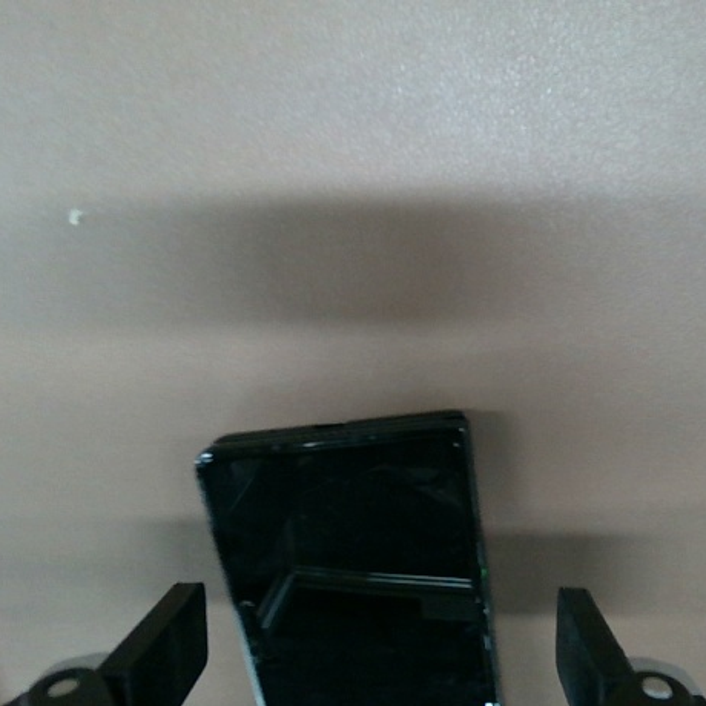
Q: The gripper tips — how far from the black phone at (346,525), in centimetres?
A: About 2.6 cm
